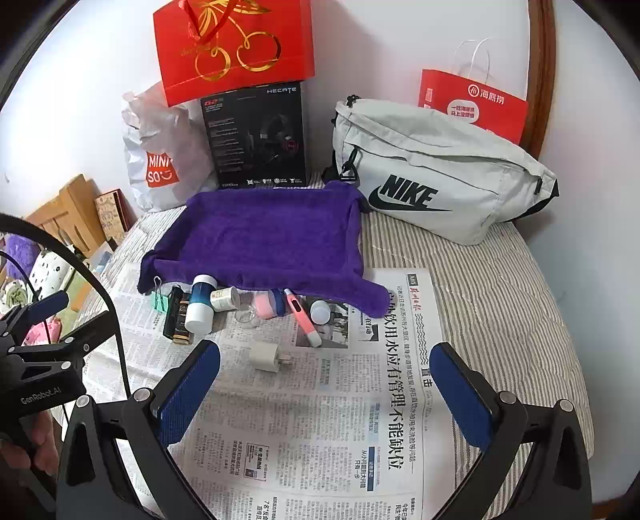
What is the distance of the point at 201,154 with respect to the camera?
44.7cm

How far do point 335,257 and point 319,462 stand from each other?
0.897 ft

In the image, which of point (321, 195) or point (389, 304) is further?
point (321, 195)

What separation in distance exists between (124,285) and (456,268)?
0.577m

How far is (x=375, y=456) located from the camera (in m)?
0.186

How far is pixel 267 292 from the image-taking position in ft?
1.009

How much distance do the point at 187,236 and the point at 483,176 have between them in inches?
20.60

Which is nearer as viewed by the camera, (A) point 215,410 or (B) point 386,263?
(A) point 215,410

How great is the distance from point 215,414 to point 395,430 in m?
0.189

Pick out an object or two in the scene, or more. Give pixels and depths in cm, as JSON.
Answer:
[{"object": "pink pen", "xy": [302, 317], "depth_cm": 28.4}, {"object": "white plug adapter", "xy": [265, 357], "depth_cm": 24.0}]

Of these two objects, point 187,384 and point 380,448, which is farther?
point 380,448

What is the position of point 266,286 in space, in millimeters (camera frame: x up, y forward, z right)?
(-19, 320, -78)

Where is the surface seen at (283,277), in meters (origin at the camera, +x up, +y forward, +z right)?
(-0.007, 0.306, -0.052)

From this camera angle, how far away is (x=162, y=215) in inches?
19.25

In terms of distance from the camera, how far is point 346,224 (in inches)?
16.13

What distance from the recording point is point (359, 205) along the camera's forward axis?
1.391 feet

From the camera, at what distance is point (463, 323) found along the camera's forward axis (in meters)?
0.283

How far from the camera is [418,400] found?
21.7cm
